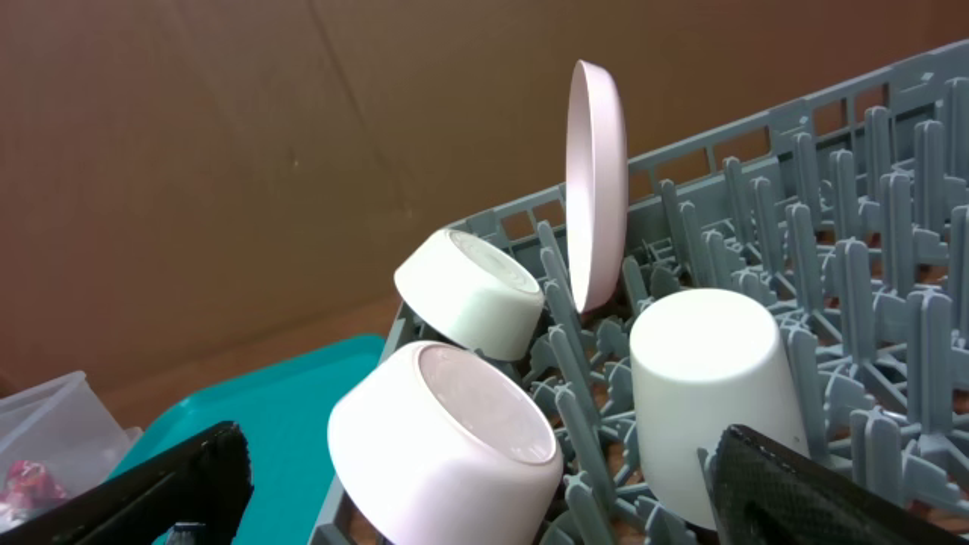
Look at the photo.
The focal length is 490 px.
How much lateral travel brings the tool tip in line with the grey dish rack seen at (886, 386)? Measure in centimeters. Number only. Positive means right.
20.6
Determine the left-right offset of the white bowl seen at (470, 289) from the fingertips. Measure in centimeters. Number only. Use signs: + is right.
-0.8
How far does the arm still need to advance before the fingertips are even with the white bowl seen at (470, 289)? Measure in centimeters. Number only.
21.6
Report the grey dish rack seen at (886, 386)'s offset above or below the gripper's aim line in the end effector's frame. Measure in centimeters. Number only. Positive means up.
-8.6
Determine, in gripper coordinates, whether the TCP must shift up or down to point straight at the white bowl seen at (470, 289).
down
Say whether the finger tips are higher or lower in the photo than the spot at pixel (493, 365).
Lower
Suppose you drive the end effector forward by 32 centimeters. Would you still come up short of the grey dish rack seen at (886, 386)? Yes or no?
No
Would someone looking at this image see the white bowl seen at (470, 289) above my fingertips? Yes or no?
Yes
